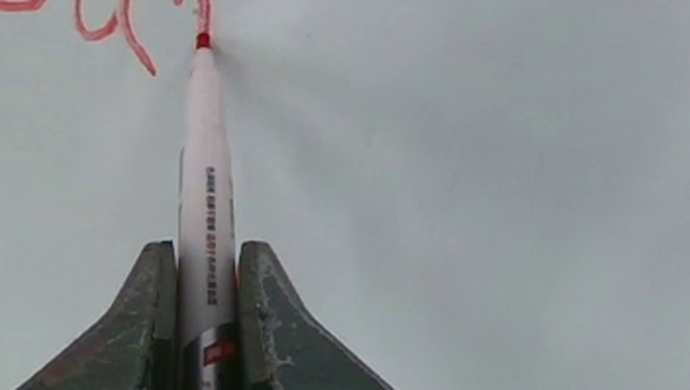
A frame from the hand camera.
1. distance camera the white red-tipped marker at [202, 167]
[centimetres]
14.5 centimetres
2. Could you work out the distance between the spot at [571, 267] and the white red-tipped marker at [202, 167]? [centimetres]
10.4 centimetres
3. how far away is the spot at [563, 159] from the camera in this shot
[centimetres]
19.3 centimetres
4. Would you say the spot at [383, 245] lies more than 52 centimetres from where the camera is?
No
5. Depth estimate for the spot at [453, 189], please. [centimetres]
20.2 centimetres
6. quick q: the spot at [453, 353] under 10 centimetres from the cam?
No
